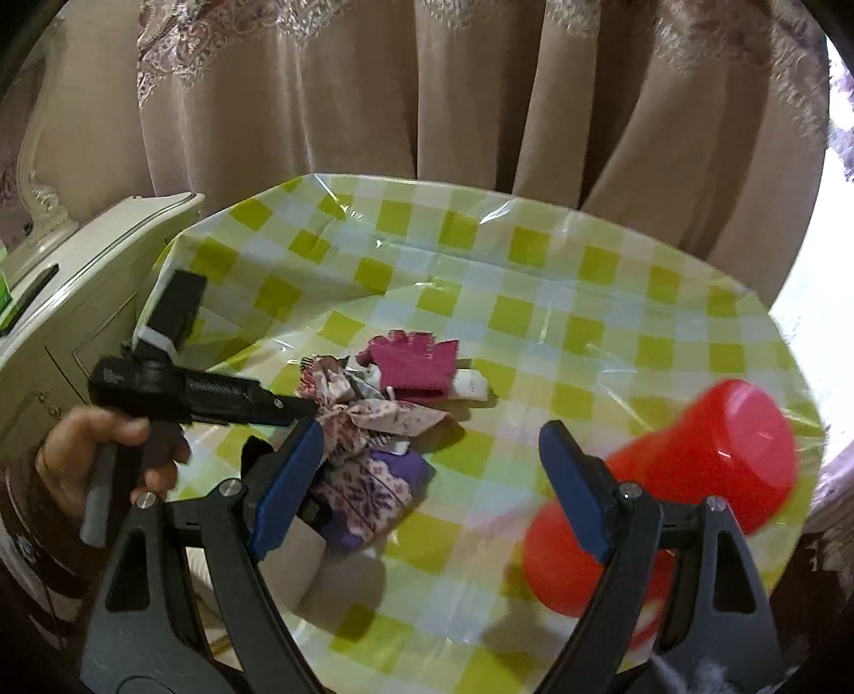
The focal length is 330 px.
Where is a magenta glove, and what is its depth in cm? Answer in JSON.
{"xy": [413, 363], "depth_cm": 35.8}
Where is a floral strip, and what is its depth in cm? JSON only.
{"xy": [373, 414], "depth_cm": 29.5}
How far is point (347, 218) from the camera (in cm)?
52.9
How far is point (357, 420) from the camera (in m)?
0.288
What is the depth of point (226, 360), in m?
0.397
